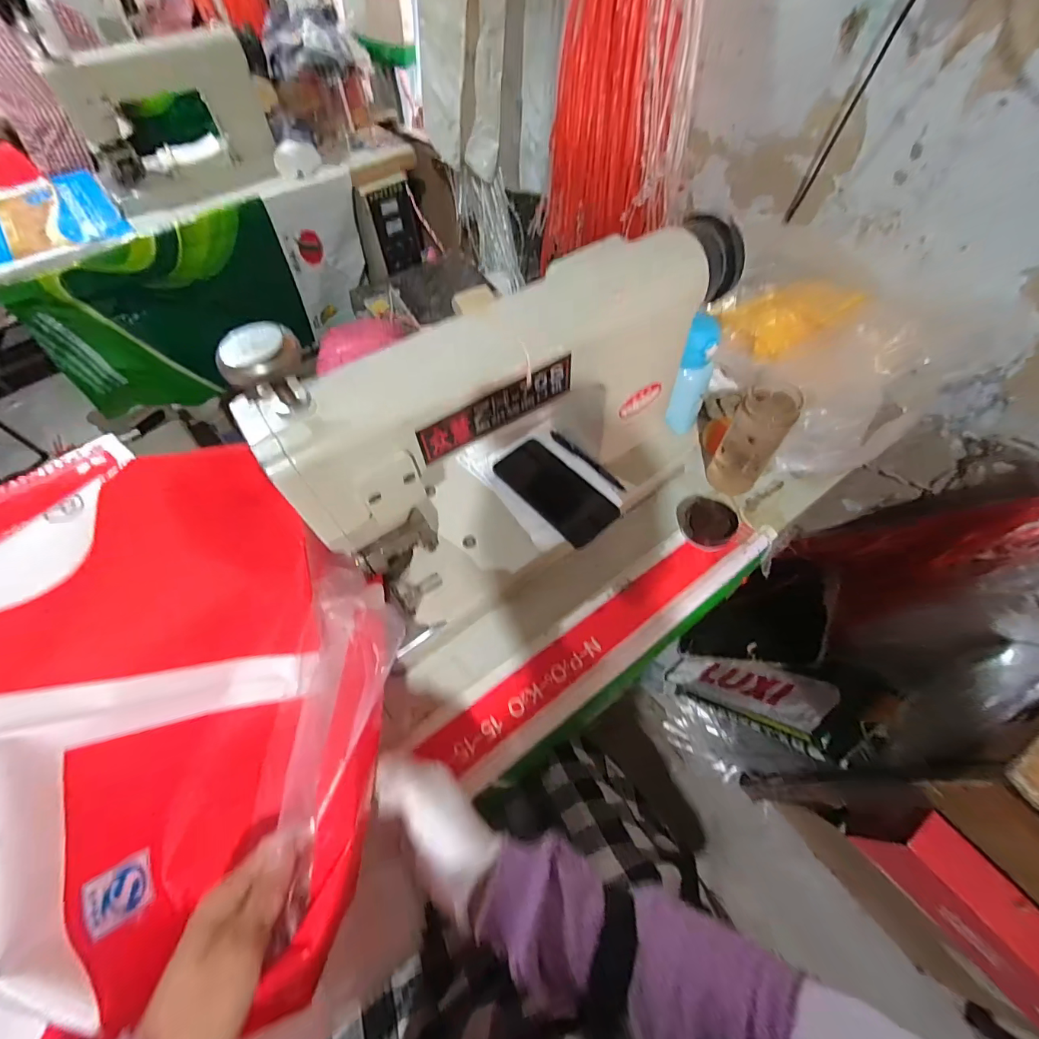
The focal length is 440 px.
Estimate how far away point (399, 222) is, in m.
1.357
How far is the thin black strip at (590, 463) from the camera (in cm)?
58.7
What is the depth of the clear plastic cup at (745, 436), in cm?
57.3
